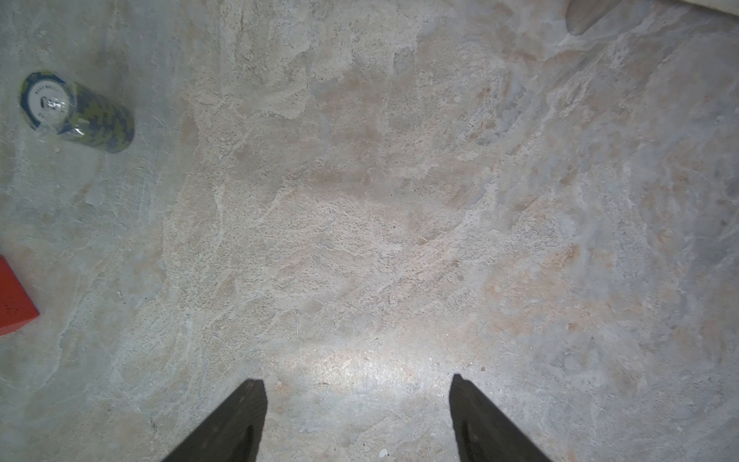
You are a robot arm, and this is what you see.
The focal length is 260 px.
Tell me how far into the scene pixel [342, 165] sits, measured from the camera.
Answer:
Roughly 8.5in
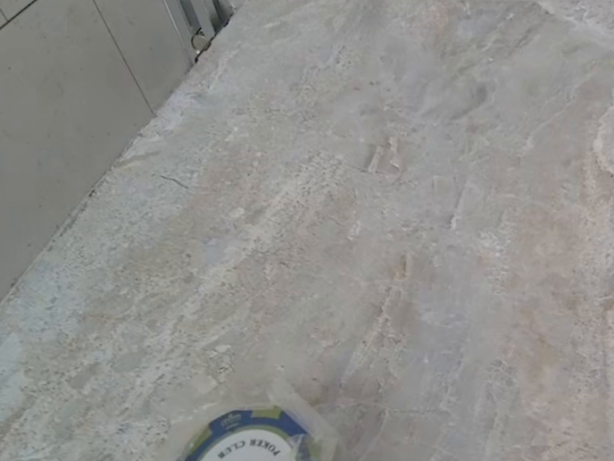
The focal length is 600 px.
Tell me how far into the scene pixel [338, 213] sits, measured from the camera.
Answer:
Roughly 10.6in
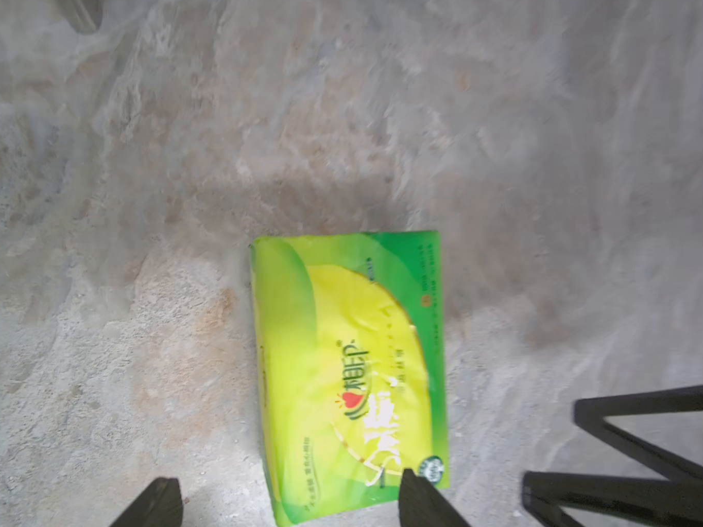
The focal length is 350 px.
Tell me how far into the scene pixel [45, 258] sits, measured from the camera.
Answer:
Roughly 6.8in
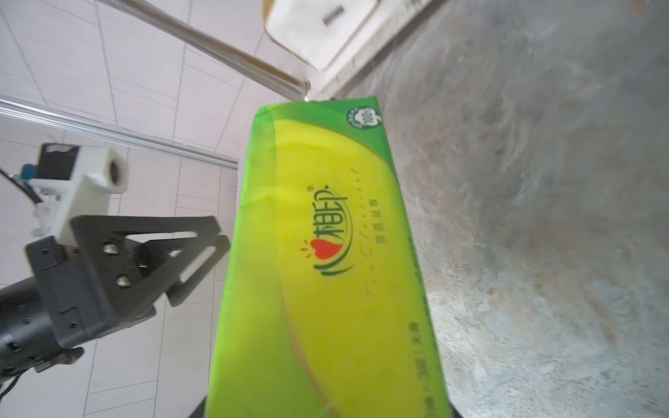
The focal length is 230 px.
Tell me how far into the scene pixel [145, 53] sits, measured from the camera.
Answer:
Roughly 19.3in
